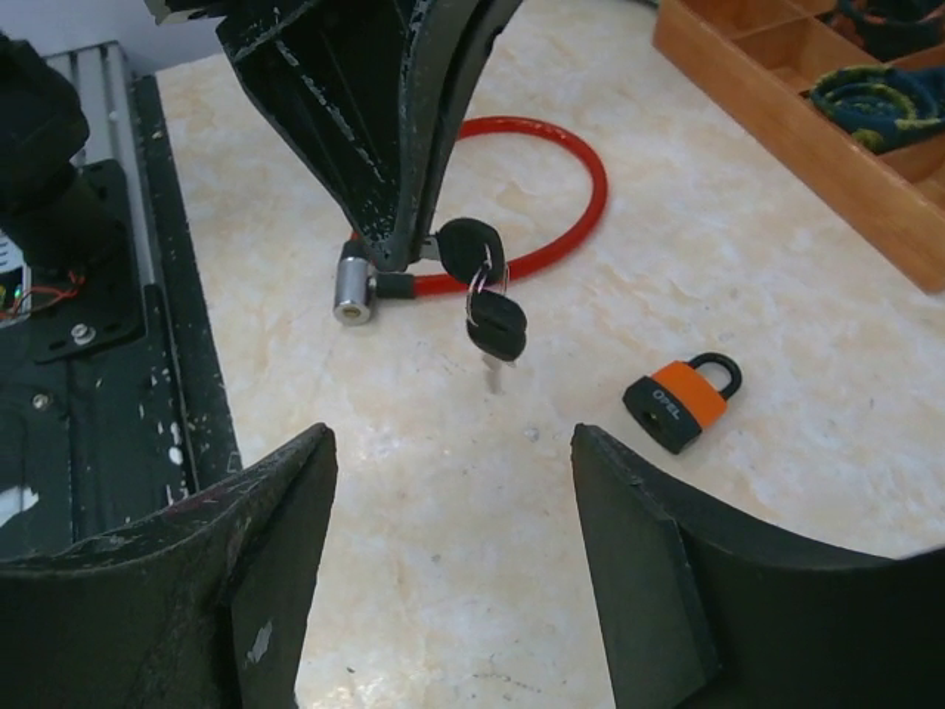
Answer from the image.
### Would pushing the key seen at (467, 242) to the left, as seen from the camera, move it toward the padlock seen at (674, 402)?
no

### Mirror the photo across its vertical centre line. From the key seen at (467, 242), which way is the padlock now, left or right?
left

